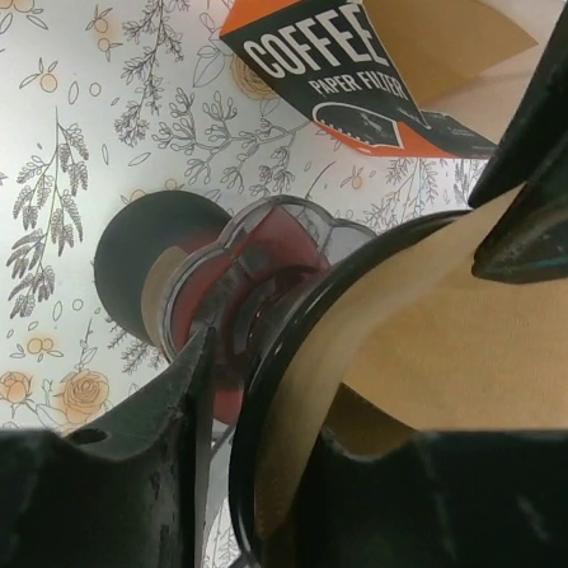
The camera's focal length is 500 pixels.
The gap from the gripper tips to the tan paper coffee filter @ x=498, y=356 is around 6.9 centimeters.
